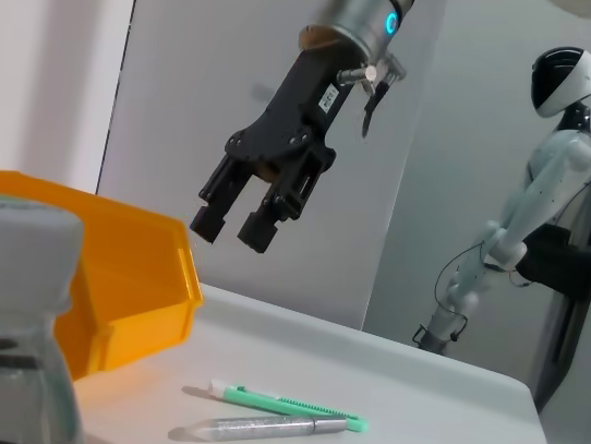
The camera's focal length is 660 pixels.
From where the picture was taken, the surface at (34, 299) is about 13.0 centimeters away.
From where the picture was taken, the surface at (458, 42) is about 220.3 centimeters away.
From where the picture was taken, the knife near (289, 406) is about 51.2 centimeters away.
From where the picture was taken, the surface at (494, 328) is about 217.8 centimeters away.
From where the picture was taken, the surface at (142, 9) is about 87.8 centimeters away.
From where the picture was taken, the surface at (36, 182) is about 59.5 centimeters away.
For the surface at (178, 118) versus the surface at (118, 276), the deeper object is the surface at (178, 118).
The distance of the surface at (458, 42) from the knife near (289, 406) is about 192.0 centimeters.
